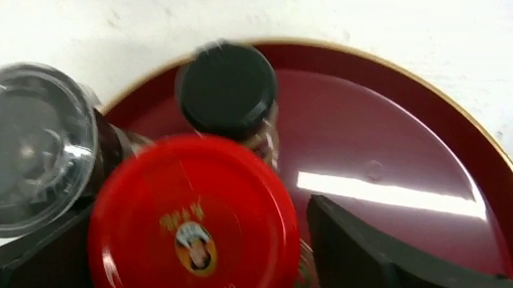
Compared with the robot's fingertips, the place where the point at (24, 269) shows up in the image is lower.
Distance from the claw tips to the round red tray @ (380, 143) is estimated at 15 cm.
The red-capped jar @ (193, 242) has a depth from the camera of 12 cm.
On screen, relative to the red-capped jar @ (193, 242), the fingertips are higher.
